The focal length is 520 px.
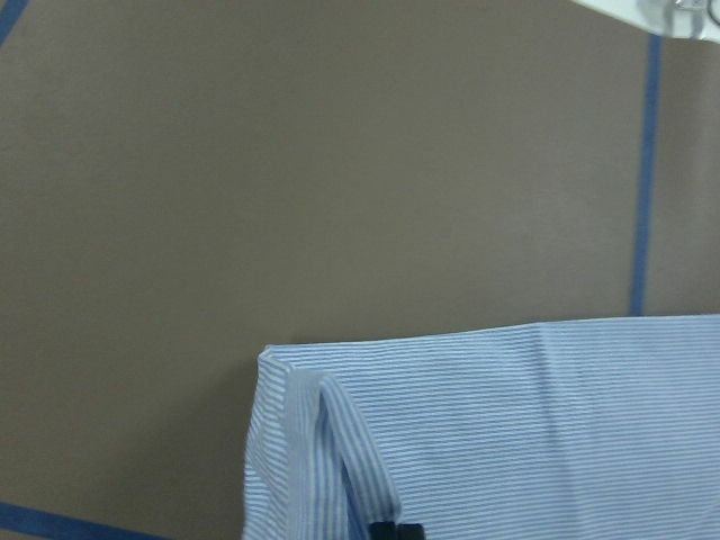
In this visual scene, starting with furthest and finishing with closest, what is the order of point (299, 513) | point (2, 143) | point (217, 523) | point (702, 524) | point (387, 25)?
point (387, 25)
point (702, 524)
point (2, 143)
point (217, 523)
point (299, 513)

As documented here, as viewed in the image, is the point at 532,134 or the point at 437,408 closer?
the point at 437,408

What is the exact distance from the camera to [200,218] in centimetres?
29.2

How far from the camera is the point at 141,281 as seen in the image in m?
0.275

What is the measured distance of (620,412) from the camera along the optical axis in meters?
0.312

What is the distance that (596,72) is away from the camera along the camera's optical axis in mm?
386

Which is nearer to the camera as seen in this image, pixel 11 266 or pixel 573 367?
pixel 11 266

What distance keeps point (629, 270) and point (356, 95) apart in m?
0.212

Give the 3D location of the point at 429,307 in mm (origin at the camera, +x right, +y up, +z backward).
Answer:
(40, -20, -306)

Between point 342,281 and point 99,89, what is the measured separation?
0.178m

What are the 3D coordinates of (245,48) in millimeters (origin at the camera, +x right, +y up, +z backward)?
(-72, 141, -328)

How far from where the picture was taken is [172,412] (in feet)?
0.847

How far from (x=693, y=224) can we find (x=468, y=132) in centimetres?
17.4

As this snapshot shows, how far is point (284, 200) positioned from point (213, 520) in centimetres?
17.1

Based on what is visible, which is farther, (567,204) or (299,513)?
(567,204)

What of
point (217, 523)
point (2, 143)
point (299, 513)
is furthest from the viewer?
point (2, 143)

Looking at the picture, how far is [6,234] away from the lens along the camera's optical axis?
0.267 m

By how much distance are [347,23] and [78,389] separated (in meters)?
0.275

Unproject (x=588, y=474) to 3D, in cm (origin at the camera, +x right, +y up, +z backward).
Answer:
(13.0, -11.5, -29.8)

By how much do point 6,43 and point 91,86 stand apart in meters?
0.054

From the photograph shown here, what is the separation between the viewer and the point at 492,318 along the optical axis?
312 millimetres

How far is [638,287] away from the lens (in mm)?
342

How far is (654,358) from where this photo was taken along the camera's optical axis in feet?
1.073
